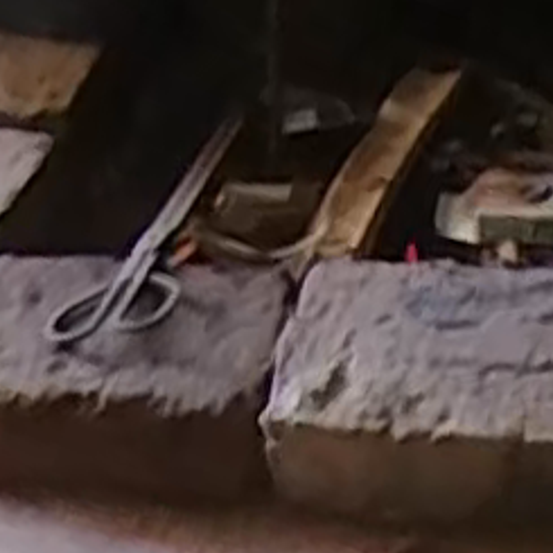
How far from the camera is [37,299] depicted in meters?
1.23

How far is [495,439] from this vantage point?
0.99m

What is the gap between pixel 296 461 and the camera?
103.8 centimetres

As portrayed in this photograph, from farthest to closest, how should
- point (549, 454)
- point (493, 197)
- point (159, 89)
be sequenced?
point (159, 89), point (493, 197), point (549, 454)

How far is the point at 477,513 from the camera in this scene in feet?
3.39

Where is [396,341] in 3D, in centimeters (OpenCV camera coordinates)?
(8.8, 4.8, 106.0)

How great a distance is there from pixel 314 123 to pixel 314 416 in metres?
0.49

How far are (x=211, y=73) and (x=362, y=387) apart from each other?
61.8 centimetres

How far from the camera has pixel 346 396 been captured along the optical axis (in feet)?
3.34

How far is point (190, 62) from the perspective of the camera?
5.094 feet

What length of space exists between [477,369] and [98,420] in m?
0.28

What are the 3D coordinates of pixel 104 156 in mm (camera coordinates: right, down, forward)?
(-178, -125, 1500)

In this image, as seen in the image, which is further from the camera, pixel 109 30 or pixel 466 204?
pixel 109 30

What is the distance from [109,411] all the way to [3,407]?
8.6 cm

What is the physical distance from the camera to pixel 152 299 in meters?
1.16

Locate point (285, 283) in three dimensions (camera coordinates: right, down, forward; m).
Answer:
(0.008, 0.005, 1.188)

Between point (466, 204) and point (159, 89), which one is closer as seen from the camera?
point (466, 204)

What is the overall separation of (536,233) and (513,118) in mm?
171

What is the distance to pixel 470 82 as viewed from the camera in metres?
1.49

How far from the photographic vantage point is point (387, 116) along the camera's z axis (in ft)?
4.89

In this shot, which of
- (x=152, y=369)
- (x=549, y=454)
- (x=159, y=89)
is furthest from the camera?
(x=159, y=89)

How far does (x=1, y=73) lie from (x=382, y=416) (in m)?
0.70

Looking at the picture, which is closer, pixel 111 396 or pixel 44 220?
pixel 111 396
